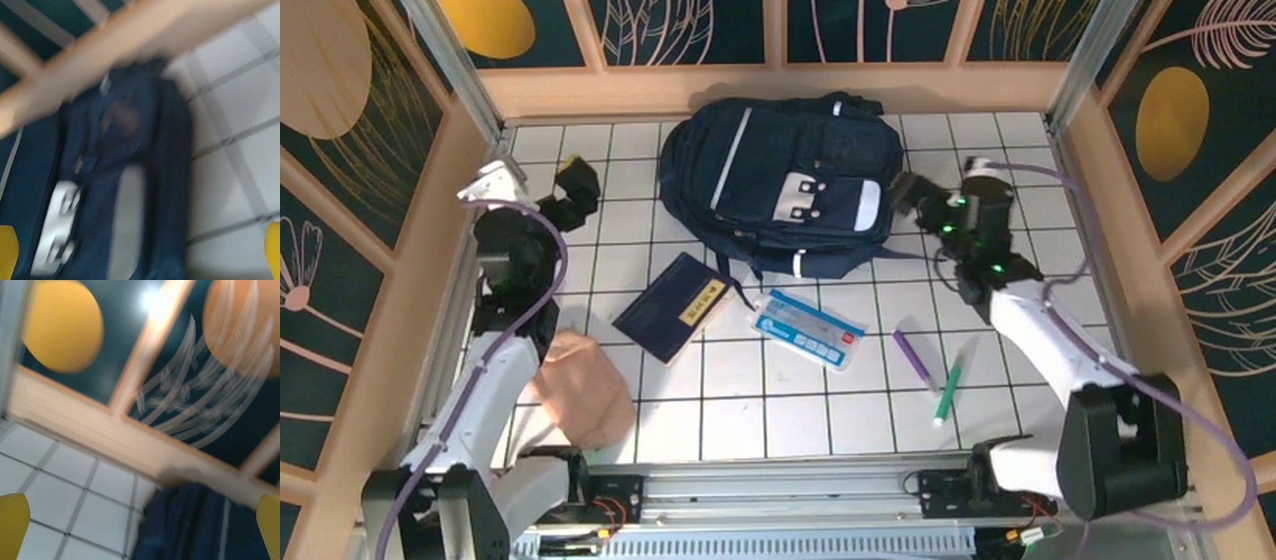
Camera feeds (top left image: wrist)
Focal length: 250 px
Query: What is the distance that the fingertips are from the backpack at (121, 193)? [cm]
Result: 17.1
